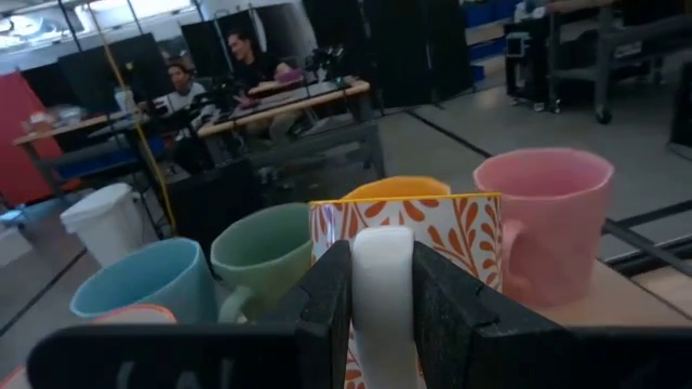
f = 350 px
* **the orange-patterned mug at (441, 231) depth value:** 0.11 m
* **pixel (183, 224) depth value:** 2.33 m
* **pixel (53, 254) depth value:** 3.14 m
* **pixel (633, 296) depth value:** 0.25 m
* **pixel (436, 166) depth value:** 2.96 m
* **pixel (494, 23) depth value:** 4.68 m
